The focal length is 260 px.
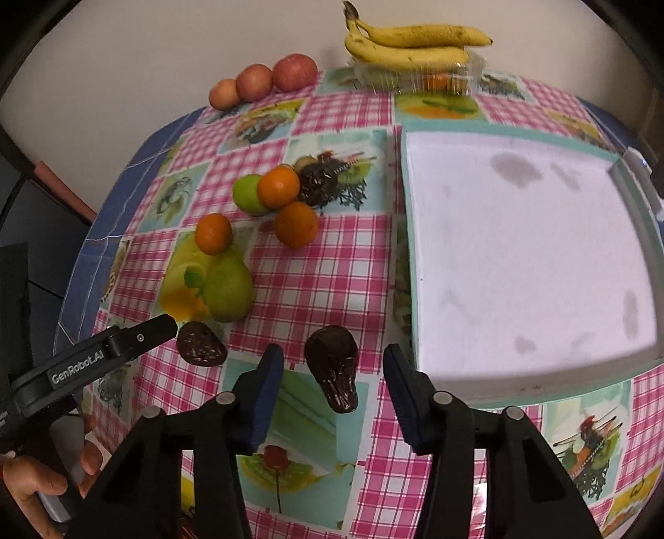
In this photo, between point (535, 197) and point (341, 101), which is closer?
point (535, 197)

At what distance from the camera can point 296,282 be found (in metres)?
0.201

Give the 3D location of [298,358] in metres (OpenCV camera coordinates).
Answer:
(-0.023, 0.053, 0.177)

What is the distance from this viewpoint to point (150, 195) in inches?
13.55

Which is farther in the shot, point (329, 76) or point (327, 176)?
point (329, 76)

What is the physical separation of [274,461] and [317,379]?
7.9cm

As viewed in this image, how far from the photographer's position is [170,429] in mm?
61

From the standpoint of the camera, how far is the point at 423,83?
244 millimetres

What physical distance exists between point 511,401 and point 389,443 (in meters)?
0.085

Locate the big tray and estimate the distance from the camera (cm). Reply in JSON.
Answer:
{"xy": [414, 248], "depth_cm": 15.2}

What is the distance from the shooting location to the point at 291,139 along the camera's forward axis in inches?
10.80

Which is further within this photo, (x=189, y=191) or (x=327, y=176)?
(x=189, y=191)

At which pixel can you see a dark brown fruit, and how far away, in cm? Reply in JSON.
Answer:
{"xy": [334, 373], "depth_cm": 13.9}

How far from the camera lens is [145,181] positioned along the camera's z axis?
38.1cm

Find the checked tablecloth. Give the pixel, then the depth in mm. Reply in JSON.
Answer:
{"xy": [328, 265], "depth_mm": 199}

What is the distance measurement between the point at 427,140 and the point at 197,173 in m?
0.311

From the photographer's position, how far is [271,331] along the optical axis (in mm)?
190

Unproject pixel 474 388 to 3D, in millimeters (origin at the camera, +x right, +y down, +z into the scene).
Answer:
(93, 67, 136)

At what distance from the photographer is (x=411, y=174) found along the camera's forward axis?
0.205 m

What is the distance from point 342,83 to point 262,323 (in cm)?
39.3
